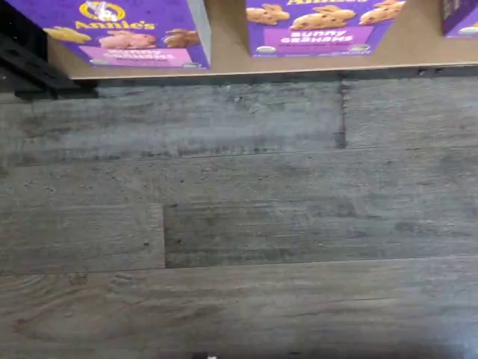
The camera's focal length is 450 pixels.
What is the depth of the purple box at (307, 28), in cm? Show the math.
Actual size ≈ 13.5 cm
Edges: (249, 28), (388, 28)
Size in pixels = 388 - 249 = 139 px
Distance from the camera = focal length × actual size / size in pixels = 450 × 13.5 / 139 = 43.7 cm
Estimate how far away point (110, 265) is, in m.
0.582
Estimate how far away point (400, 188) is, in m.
0.571
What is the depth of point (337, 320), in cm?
56.2
